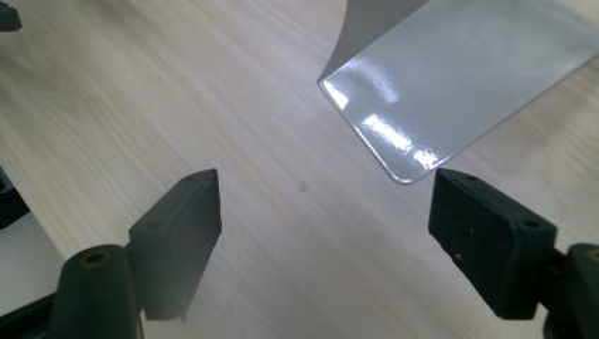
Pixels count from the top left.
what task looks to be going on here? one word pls Unclear
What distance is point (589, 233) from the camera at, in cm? 15.4cm
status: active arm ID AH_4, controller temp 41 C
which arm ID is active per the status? The active arm ID is AH_4.
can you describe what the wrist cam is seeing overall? The camera looks down at a light wood-grain surface with two dark gripper fingers spread open near the bottom. A glossy grey plate joined to an upright grey panel sits at the upper right. Nothing is held between the fingers.
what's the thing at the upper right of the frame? It's a shiny grey flat plate with an upright panel joined to it, maybe a bookend.
